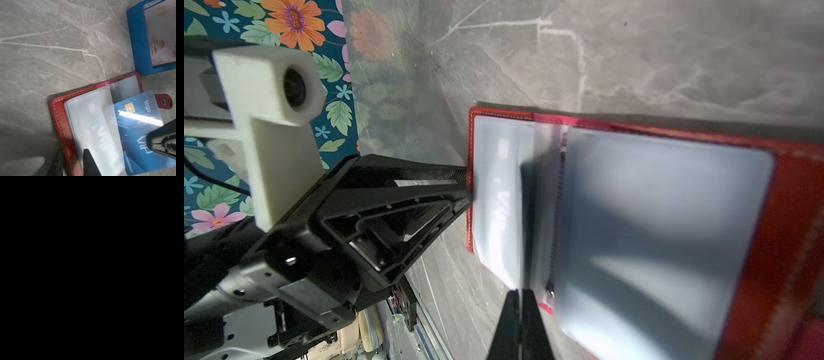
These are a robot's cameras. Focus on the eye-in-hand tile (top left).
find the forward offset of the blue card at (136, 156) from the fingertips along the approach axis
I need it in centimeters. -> Approx. 1.7 centimeters.
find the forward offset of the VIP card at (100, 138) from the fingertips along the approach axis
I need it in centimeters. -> Approx. 2.0 centimeters.
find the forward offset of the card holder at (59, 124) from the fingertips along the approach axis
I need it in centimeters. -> Approx. 1.3 centimeters.
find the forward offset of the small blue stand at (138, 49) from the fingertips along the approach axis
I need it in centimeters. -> Approx. 12.7 centimeters.
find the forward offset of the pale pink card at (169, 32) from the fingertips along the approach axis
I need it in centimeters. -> Approx. 12.0 centimeters.
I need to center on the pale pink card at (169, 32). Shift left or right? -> I'd say right.
